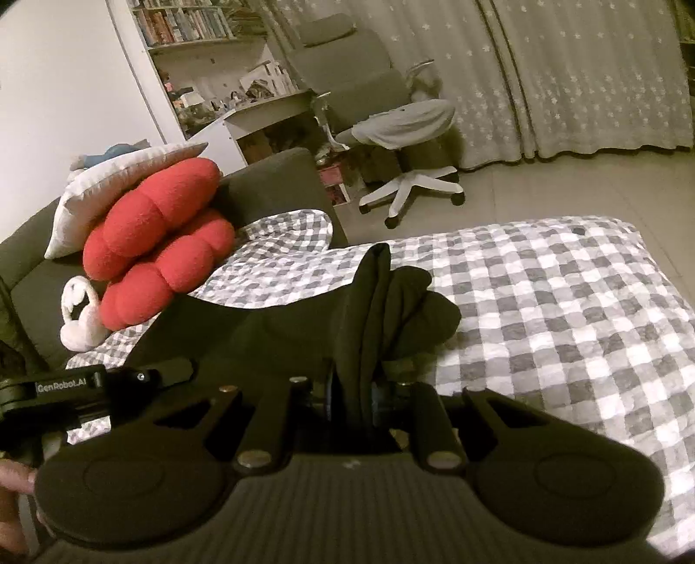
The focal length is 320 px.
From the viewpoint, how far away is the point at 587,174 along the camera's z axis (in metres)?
1.148

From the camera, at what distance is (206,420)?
2.59 inches

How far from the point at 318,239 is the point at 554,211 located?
95.8 centimetres

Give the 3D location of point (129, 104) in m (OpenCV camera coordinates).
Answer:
(-0.926, -0.772, 0.948)

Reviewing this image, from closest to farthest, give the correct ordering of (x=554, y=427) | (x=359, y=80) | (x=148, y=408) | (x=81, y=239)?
(x=554, y=427), (x=148, y=408), (x=81, y=239), (x=359, y=80)

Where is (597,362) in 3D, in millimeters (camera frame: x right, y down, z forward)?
(155, 46, 153)

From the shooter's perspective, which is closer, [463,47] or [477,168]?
[463,47]

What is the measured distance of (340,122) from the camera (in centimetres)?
137.2

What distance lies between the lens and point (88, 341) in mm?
515

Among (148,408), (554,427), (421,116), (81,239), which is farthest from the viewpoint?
(421,116)

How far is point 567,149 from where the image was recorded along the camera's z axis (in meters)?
1.275

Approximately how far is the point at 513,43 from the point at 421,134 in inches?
30.06

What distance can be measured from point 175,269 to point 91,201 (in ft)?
0.731

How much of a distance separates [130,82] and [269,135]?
0.818 meters

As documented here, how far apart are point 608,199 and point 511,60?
2.654 ft

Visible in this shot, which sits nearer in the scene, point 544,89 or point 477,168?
point 544,89

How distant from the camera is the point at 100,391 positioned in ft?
0.435

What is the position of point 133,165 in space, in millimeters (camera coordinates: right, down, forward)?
(-436, -248, 507)

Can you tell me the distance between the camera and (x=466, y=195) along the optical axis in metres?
1.361

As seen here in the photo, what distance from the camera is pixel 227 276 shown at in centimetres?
52.8

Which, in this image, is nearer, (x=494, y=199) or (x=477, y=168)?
(x=494, y=199)

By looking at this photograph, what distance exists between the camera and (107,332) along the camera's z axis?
543 mm

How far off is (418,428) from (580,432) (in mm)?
41
